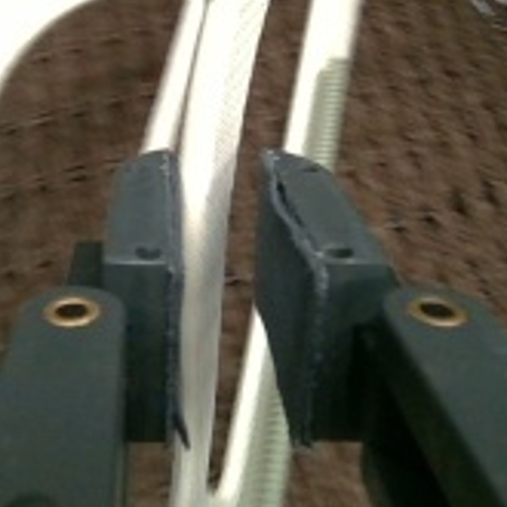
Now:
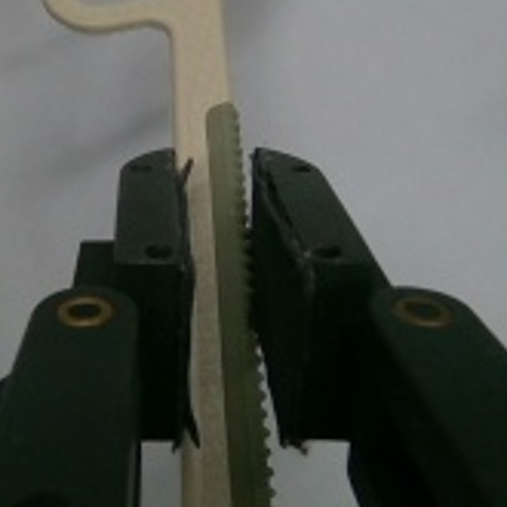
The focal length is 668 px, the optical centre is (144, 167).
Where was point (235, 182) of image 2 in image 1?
on the gripper
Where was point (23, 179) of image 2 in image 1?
out of view
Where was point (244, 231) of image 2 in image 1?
on the gripper
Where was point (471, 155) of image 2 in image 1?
out of view
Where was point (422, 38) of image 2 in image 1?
out of view
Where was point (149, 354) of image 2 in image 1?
on the gripper
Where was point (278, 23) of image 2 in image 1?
out of view
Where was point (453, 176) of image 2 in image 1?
out of view
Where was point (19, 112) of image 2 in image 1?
out of view
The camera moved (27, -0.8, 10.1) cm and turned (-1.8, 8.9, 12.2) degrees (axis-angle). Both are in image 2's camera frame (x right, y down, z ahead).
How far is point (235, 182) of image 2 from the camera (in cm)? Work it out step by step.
Same point in image 1: it moves with the camera, so can't triangulate
Depth by eye ≈ 9.5 cm
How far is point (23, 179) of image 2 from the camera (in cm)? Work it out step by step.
Same point in image 1: out of view, so can't triangulate
Depth by eye ≈ 15.1 cm
